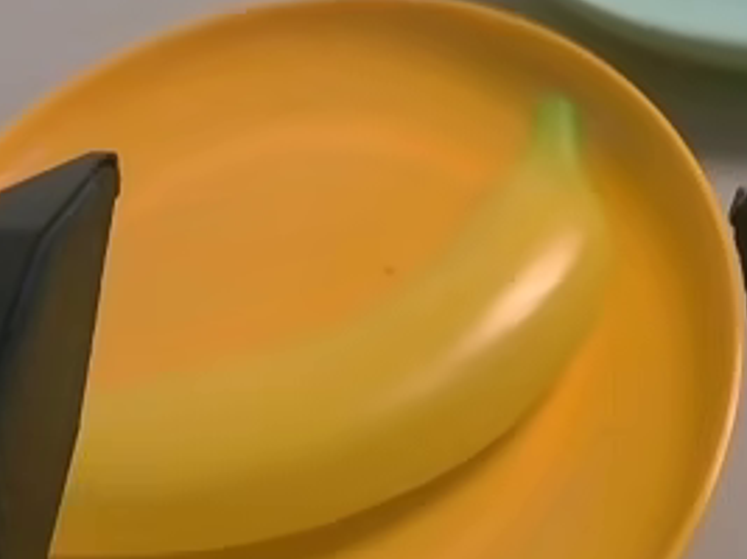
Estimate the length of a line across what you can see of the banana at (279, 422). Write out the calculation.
Physical size ≈ 13.2 cm
Edge pixels: (69, 555), (602, 220)
Apparent size = √((602 − 69)² + (555 − 220)²) = 630 px
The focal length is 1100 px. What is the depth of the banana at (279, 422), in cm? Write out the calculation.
Depth = focal length × physical size ÷ apparent size = 1100 × 13.2 ÷ 630 = 23.0 cm
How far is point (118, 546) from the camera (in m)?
0.22
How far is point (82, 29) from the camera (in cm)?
35.2
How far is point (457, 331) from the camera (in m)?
0.22
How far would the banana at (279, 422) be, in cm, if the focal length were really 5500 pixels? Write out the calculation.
Depth = focal length × physical size ÷ apparent size = 5500 × 13.2 ÷ 630 = 115.2 cm
